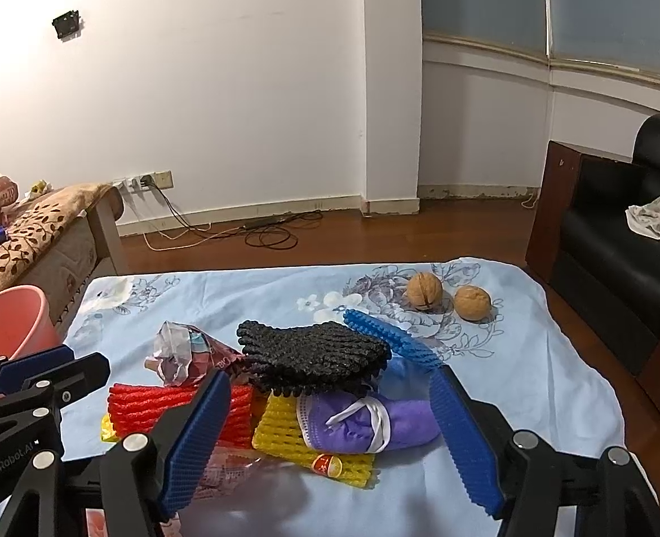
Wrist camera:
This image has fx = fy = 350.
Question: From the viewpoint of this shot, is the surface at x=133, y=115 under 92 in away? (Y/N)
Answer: Y

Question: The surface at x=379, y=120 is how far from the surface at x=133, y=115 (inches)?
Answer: 48.3 in

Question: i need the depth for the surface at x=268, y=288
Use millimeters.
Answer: 364 mm

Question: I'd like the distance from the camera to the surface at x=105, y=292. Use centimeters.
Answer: 36.3 cm

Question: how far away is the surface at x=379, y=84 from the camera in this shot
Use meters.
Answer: 1.442 m

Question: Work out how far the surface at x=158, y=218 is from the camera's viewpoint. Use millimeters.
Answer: 1696 mm

